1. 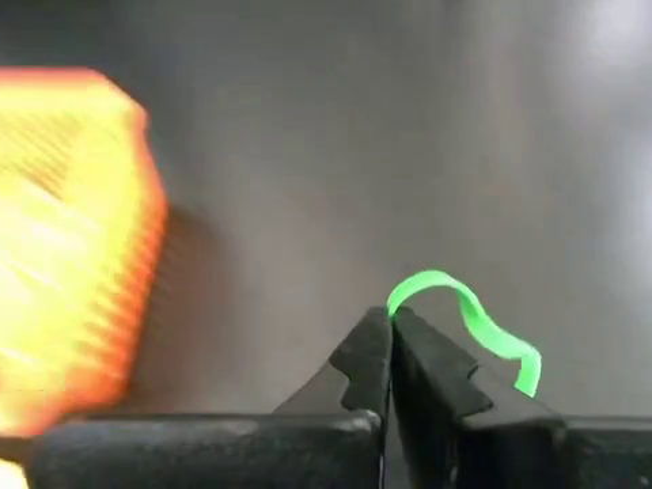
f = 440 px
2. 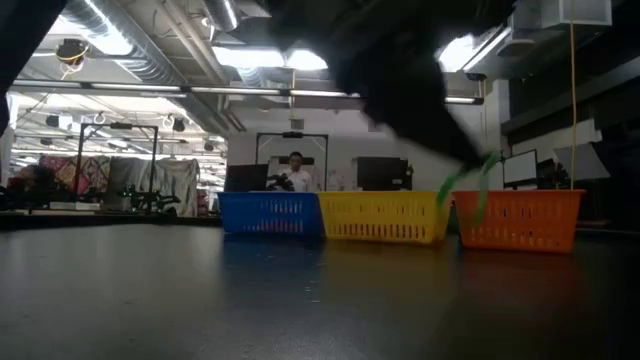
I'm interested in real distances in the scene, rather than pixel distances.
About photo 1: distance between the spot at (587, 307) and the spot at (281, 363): 12.1 centimeters
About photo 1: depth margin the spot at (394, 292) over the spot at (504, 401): 11.5 centimeters
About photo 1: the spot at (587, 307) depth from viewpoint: 16.5 centimeters
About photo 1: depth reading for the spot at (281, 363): 17.0 centimeters
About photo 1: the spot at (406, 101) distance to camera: 21.0 centimeters
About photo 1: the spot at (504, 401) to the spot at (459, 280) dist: 11.8 centimeters
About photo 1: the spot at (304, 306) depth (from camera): 17.7 centimeters
